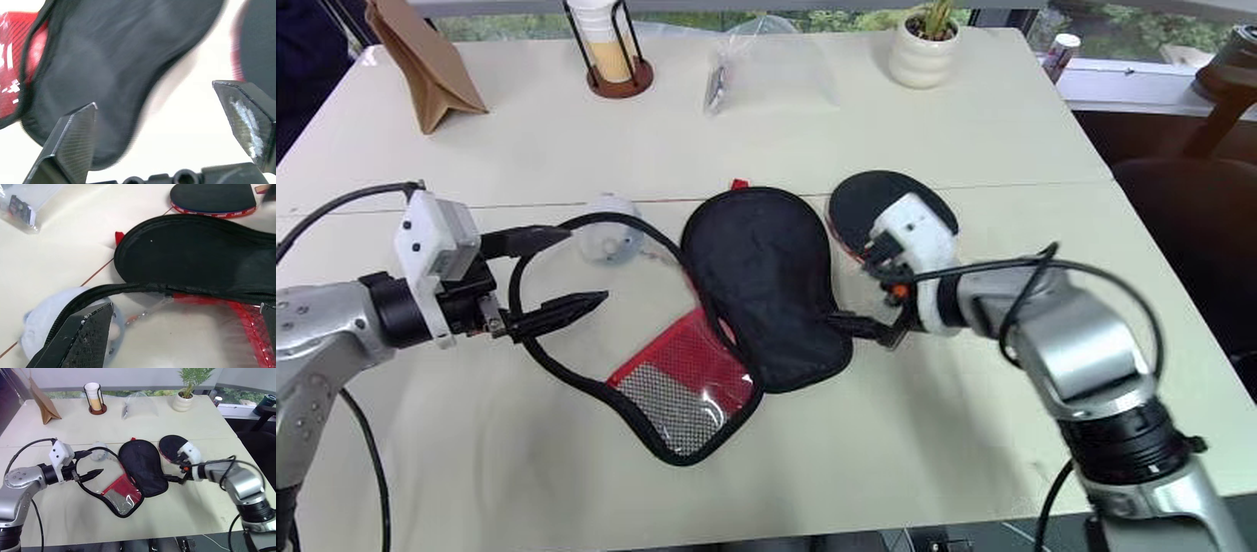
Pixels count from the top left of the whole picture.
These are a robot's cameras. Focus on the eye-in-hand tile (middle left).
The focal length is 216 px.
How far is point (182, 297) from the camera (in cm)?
21.3
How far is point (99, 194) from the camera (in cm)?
42.3
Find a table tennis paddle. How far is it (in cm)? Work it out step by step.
Position in the image: (213, 194)
Edges: (169, 196), (254, 196)
Span in pixels = 254 − 169 = 85 px
Real span ≈ 14.5 cm
Depth = focal length × real span ÷ span in pixels = 216 × 14.5 ÷ 85 = 36.8 cm
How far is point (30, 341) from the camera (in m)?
0.169
